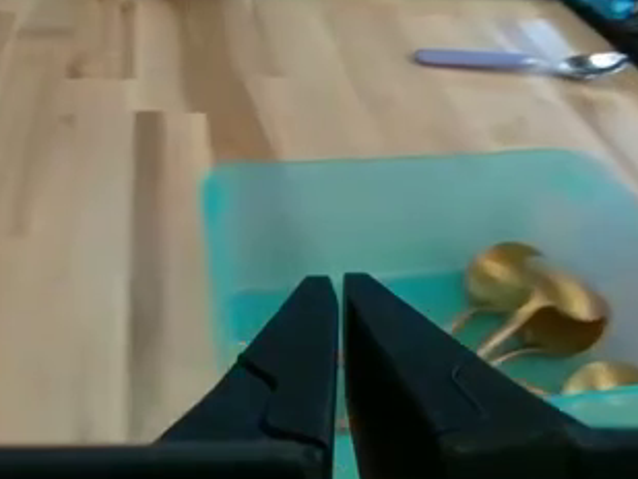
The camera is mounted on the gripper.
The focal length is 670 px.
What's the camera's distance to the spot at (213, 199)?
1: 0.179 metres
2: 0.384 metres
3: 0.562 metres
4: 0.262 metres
4
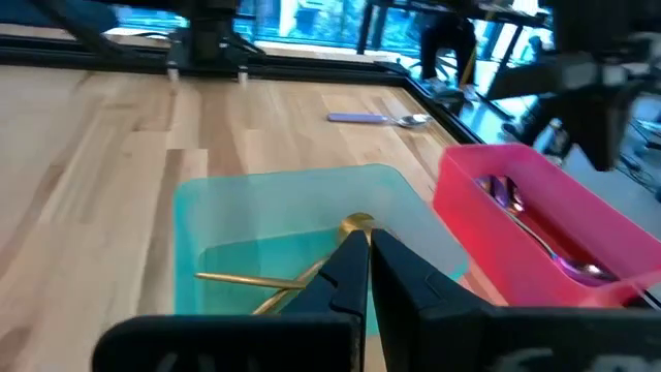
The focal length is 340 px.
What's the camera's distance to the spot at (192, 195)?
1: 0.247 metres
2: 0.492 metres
1
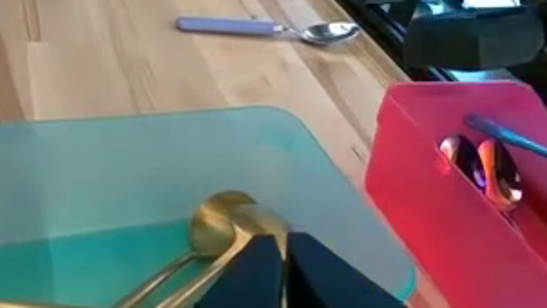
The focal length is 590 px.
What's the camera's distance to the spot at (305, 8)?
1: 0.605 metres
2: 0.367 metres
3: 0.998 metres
1
